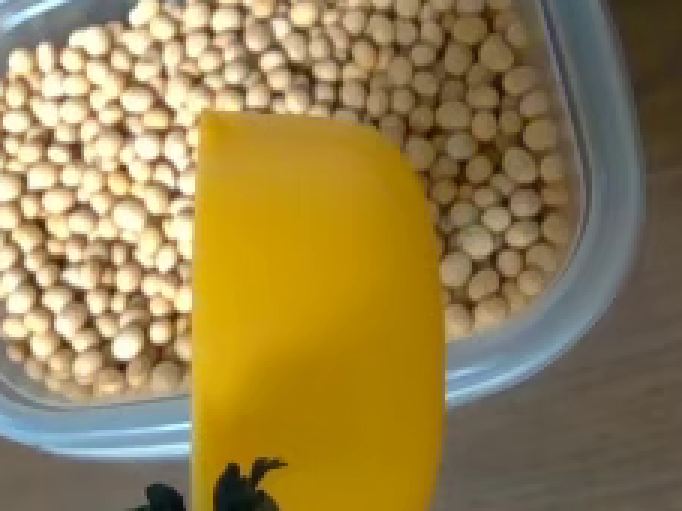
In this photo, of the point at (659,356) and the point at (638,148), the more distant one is the point at (659,356).
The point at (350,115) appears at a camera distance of 22.4 centimeters.
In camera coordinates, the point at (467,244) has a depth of 21.5 centimeters.
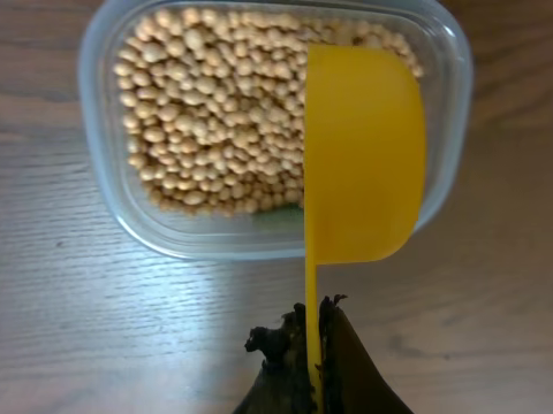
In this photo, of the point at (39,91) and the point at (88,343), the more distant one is the point at (88,343).
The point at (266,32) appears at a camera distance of 16.0 centimeters.
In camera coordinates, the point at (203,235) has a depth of 17.8 centimeters.
